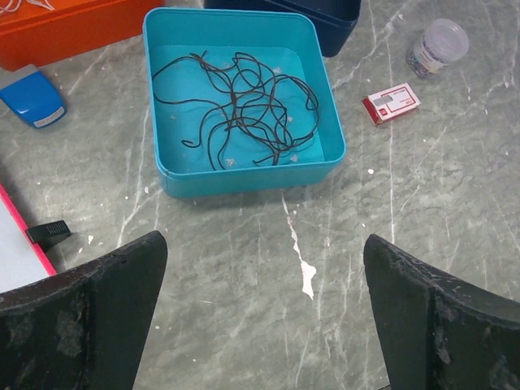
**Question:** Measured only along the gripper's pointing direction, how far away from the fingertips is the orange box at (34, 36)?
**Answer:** About 23.7 centimetres

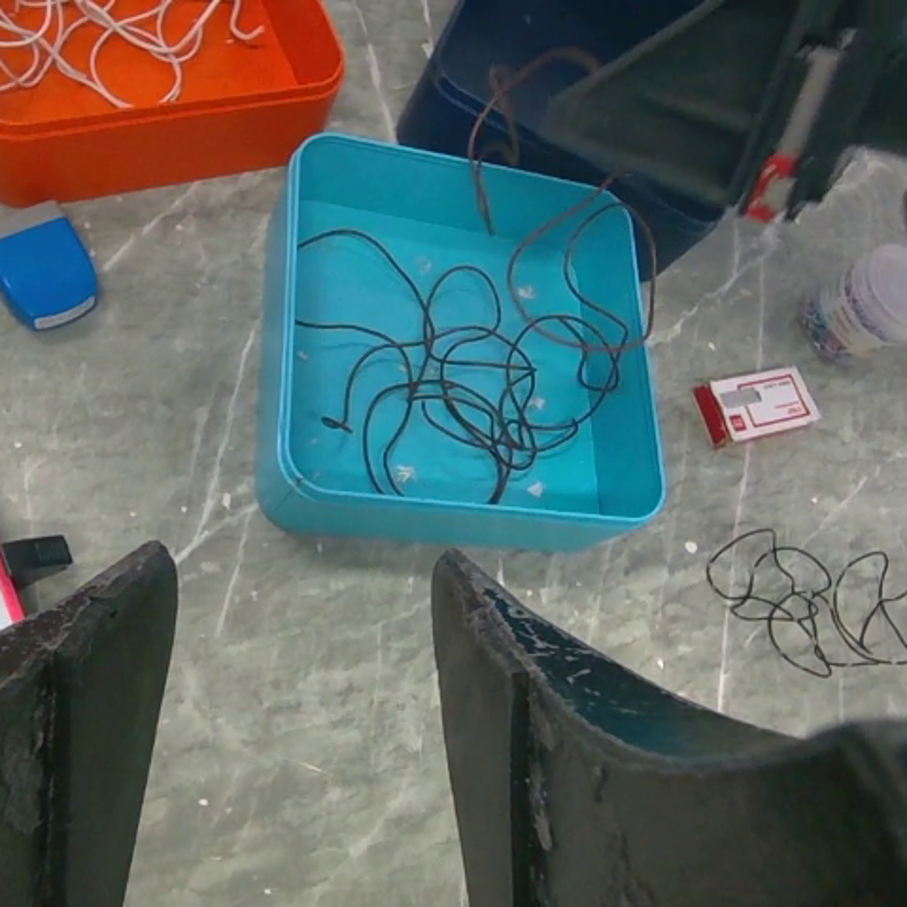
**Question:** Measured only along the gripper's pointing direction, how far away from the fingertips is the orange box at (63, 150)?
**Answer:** About 25.8 centimetres

